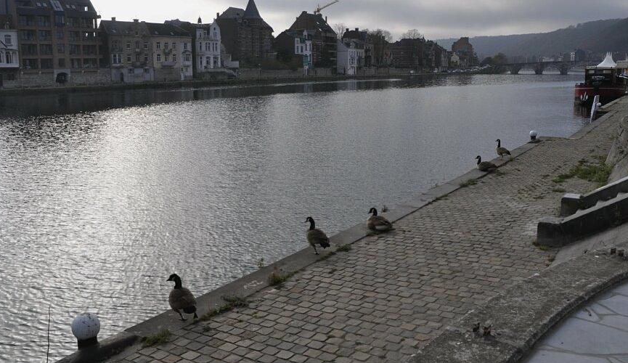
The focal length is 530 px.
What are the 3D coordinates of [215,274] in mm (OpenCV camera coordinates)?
(-2052, 1936, 11234)

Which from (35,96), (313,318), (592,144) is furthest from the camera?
(35,96)

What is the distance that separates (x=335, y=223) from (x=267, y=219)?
1994 millimetres

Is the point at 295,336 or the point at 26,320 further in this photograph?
the point at 26,320

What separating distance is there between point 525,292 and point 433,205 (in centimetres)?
809

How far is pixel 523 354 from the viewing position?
519 centimetres

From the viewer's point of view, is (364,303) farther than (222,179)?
No

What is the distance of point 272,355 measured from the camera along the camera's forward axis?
6682 mm

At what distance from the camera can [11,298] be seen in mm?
10471

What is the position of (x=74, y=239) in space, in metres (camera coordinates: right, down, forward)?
(-6.21, 1.50, 13.89)

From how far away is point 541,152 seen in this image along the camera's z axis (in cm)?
2394

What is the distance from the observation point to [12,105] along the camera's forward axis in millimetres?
56336

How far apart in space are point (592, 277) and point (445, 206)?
301 inches

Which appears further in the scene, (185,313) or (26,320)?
(26,320)

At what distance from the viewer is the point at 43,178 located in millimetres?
21222

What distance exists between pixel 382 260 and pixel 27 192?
14.6 m

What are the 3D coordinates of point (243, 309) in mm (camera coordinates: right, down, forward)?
(-1070, 1946, 8165)

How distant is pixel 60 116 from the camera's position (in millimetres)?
45897

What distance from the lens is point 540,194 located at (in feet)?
50.5

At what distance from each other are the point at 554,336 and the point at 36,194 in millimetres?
18055

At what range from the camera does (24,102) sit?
6109 centimetres

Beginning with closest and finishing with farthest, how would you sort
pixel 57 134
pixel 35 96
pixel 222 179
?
pixel 222 179 < pixel 57 134 < pixel 35 96

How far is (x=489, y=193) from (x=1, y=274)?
1285cm
